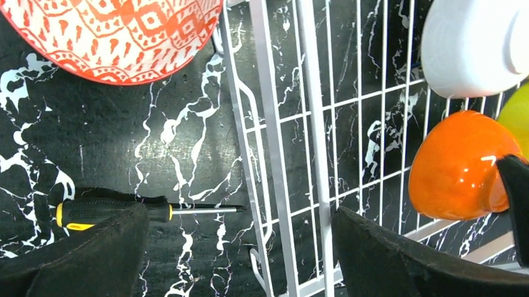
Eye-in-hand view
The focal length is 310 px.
1. Suppose the red-and-white patterned bowl @ (122, 42) doesn't move. Would the yellow-green bowl @ (526, 113) have to travel farther from the camera or closer to the camera to reach it?
Closer
2. Relative position in the image: is the red-and-white patterned bowl @ (122, 42) right or left of the yellow-green bowl @ (526, 113)?
Left
3. Answer left or right: which side of the yellow-and-black screwdriver @ (82, 212) is the hand on in the photo?
Right
4. From the yellow-and-black screwdriver @ (82, 212), is the red-and-white patterned bowl @ (122, 42) down or up in the frame?
Up
5. Would the gripper fingertips overshoot the yellow-and-black screwdriver @ (82, 212) given a forward move of 0.02m?
No
6. The yellow-green bowl @ (526, 113) doesn't move. Which direction in the frame, up or down, does the yellow-and-black screwdriver @ (82, 212) have to travel to reach it?
Up
